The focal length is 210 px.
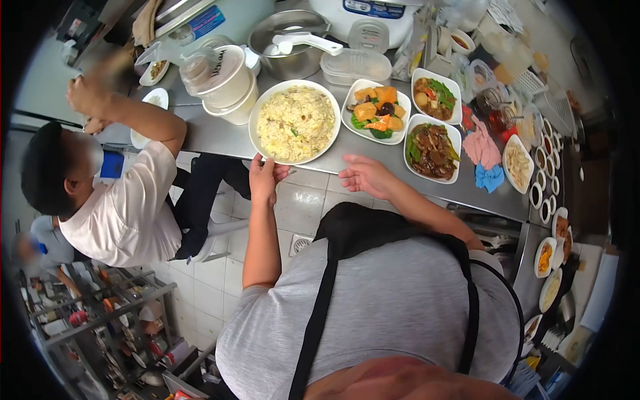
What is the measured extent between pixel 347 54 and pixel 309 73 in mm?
112

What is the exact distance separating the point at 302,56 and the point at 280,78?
0.283 ft

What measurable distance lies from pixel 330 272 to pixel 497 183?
53.9 cm

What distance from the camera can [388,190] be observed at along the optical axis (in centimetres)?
36.4

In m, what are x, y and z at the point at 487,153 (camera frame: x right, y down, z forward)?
(0.472, -0.121, 0.390)

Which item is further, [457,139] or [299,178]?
[299,178]

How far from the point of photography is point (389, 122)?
389mm

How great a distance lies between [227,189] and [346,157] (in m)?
1.164

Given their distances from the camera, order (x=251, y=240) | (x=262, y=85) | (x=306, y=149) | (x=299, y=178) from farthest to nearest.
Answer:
(x=299, y=178) → (x=262, y=85) → (x=306, y=149) → (x=251, y=240)

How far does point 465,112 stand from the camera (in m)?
0.427

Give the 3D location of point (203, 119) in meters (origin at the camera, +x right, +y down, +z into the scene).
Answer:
(-0.315, -0.226, 0.495)

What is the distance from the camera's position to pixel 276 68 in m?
0.443

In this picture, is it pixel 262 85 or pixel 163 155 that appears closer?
pixel 163 155

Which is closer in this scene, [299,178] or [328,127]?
[328,127]

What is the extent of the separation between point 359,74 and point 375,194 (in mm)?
282

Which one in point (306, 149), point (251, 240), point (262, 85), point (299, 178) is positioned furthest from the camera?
point (299, 178)

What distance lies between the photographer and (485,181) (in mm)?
406

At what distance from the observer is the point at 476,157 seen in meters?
0.411

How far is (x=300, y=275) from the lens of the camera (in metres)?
0.233

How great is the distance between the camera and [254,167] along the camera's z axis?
41.0 centimetres

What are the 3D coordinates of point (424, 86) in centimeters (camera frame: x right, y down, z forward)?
(28.8, -28.9, 41.2)

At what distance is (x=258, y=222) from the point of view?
0.381 metres

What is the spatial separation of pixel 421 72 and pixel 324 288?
1.726ft
